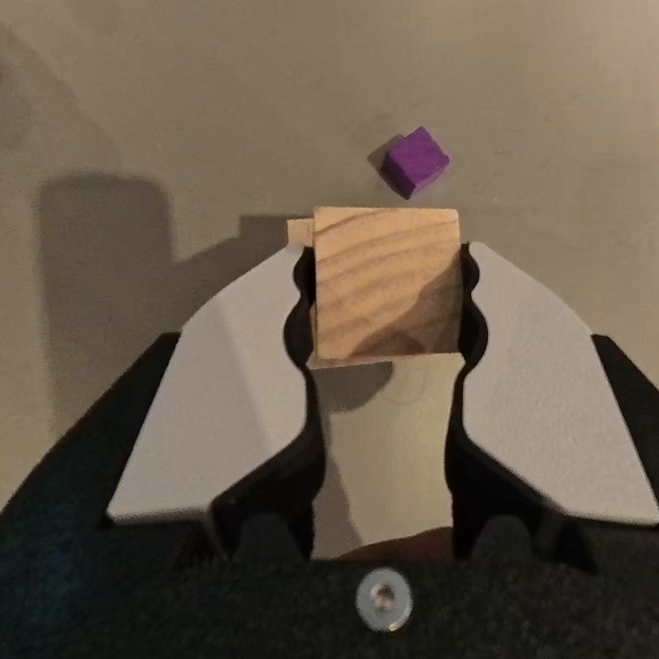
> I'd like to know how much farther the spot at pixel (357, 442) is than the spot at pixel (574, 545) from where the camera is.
0.145 m farther.
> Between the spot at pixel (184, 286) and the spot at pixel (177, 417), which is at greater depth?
The spot at pixel (184, 286) is more distant.
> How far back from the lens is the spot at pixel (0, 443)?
Roughly 0.205 m from the viewpoint.
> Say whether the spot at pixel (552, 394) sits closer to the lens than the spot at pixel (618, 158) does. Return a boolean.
true
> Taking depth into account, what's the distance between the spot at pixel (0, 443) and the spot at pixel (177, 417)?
Roughly 0.165 m.
